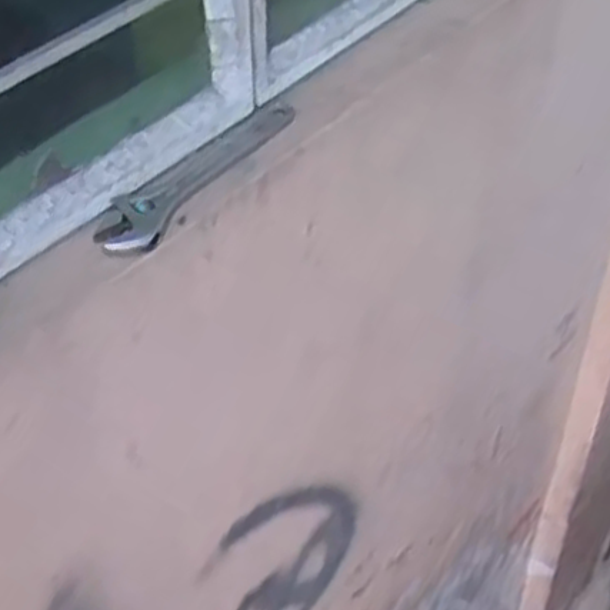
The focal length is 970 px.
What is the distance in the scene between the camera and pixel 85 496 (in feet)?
2.803

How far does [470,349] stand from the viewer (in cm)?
165.1

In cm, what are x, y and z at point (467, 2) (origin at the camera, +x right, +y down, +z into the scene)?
(17.1, -32.5, 107.4)

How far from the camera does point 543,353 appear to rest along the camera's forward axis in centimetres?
182.4

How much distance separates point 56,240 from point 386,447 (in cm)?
69.8

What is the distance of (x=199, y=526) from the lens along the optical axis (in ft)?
3.426

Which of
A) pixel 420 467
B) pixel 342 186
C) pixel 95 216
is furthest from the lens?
pixel 420 467

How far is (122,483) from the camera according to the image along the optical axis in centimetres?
87.8

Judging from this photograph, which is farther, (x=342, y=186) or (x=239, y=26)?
(x=342, y=186)

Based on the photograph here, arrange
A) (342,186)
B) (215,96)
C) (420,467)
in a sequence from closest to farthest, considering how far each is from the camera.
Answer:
(215,96), (342,186), (420,467)

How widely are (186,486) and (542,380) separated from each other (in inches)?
41.33

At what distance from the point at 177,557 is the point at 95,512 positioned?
196 mm

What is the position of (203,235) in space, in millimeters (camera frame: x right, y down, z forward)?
(-85, -58, 803)

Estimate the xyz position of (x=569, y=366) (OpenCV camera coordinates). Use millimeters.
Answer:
(486, 114, 1926)

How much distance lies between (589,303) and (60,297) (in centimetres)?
129.8

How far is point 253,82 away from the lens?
887mm

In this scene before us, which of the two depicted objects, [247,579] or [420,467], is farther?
[420,467]

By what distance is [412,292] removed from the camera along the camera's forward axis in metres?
1.422

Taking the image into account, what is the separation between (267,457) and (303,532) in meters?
0.202

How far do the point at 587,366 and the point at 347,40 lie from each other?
1.168 metres

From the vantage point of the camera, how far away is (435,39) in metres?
1.067

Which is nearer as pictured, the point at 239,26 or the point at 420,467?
the point at 239,26

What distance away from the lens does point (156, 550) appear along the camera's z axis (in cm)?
98.9
